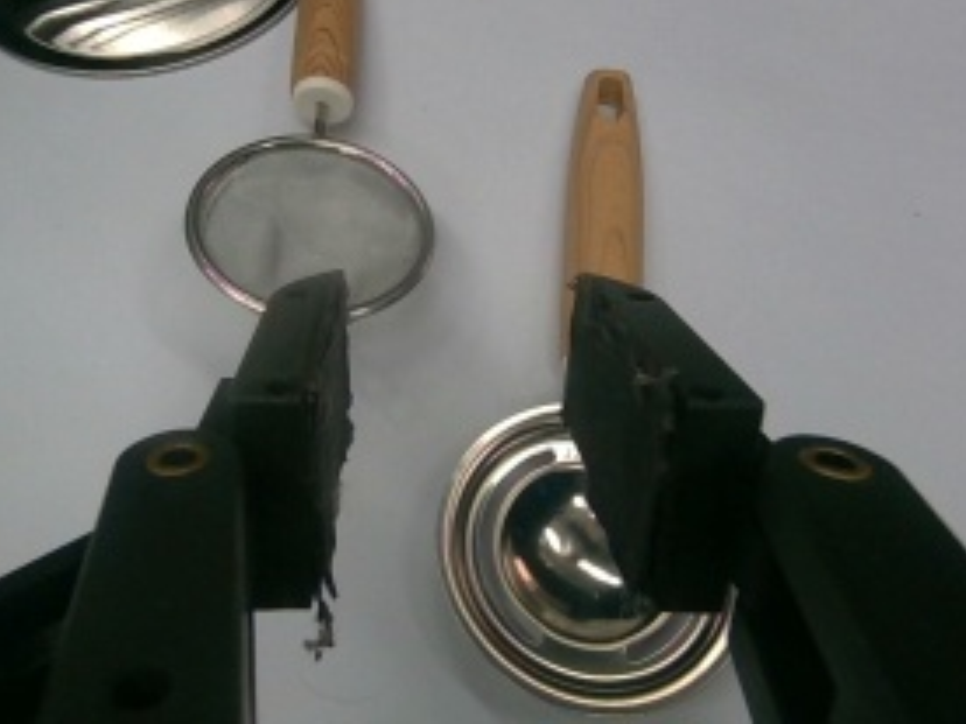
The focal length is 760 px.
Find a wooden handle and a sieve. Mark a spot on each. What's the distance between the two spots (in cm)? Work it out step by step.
Wooden handle: at (327, 50), depth ≈ 25.2 cm
Sieve: at (306, 208), depth ≈ 24.6 cm
Difference in the image plane ≈ 5.3 cm
Depth difference = 25.2 - 24.6 = 0.6 cm
Total distance = √(difference in the image plane² + depth difference²) = √(5.3² + 0.6²) = 5.3 cm
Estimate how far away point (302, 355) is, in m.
0.083
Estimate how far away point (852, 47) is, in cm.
28.8
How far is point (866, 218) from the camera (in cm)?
24.8
